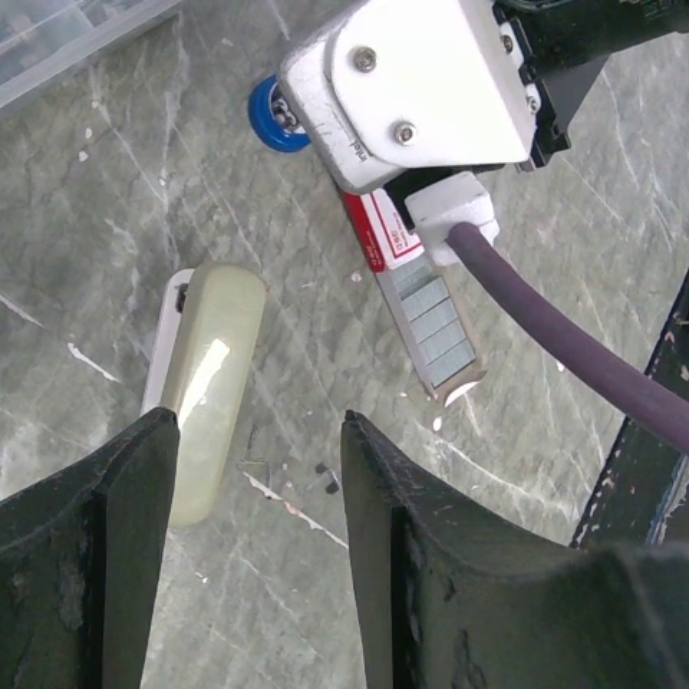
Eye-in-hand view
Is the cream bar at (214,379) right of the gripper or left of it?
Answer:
left
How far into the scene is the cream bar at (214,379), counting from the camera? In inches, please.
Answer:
about 9.3 inches
